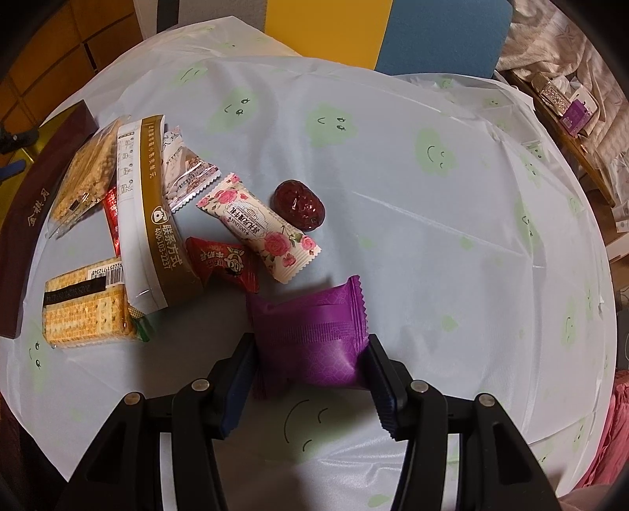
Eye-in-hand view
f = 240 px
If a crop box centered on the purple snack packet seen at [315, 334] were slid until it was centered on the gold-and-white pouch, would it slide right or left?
left

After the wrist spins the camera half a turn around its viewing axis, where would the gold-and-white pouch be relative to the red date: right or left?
right

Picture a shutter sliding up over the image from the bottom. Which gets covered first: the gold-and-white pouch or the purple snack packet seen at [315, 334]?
the purple snack packet

